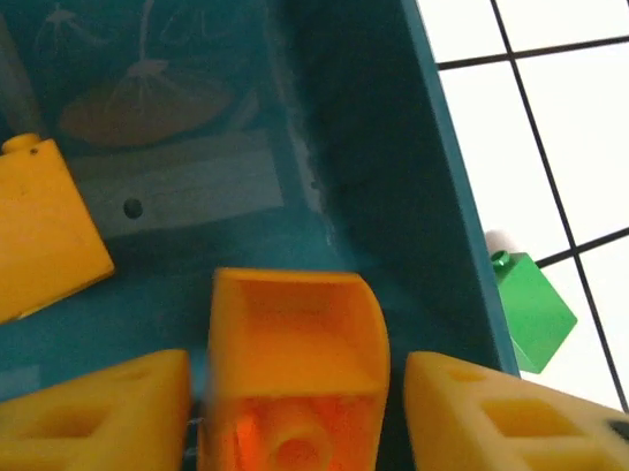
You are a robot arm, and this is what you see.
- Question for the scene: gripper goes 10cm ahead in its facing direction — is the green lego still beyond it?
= No.
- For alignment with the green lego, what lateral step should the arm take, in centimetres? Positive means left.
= -10.1
